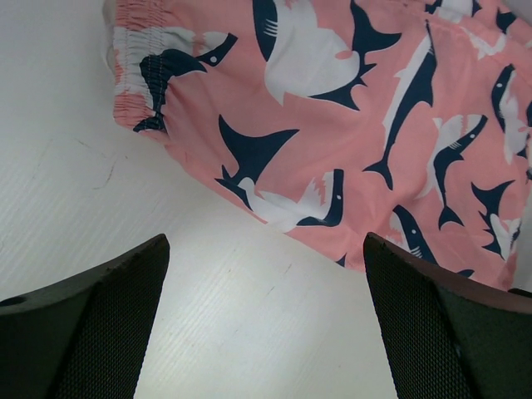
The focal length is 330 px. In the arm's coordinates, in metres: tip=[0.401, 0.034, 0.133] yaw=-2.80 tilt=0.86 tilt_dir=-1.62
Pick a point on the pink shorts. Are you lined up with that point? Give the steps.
Pink shorts: at (374, 125)
Going straight down, the gripper lands at: (203, 208)
Error right in the picture: about 0.123 m
Error up in the picture: about 0.062 m
Picture right, in the arm's axes = (cos(yaw), sin(yaw)) = (cos(-2.80), sin(-2.80)) = (-0.942, -0.335)
Picture up, in the arm's axes = (-sin(yaw), cos(yaw)) = (0.335, -0.942)
Move = error right * picture right + error up * picture up = 0.123 * (-0.942, -0.335) + 0.062 * (0.335, -0.942) = (-0.095, -0.100) m
Target = tip + move = (0.401, 0.034) + (-0.095, -0.100) = (0.306, -0.066) m
Distance to move = sqrt((-0.095)^2 + (-0.100)^2) = 0.138 m
Lined up (within 0.02 m)? 0.138 >= 0.02, so no
